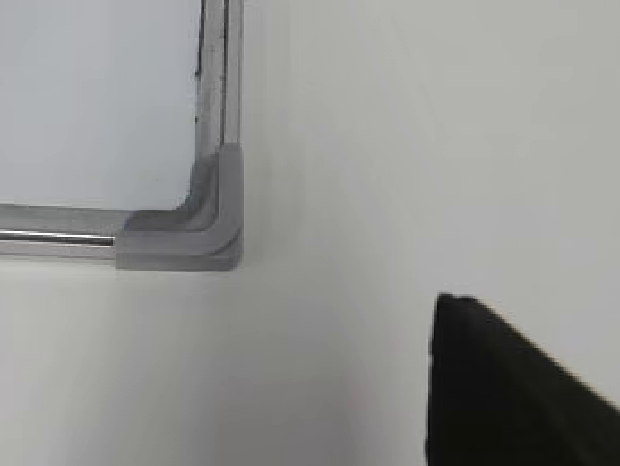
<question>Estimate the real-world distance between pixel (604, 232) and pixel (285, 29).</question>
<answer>15.5 centimeters</answer>
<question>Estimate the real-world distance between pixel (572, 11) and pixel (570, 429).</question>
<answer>35.1 centimeters</answer>
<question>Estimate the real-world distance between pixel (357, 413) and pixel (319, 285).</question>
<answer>4.9 centimeters</answer>
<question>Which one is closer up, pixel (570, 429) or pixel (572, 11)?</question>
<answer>pixel (570, 429)</answer>
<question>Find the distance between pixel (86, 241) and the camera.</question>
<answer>31.7 centimeters</answer>
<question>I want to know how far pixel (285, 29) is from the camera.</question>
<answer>38.2 centimeters</answer>
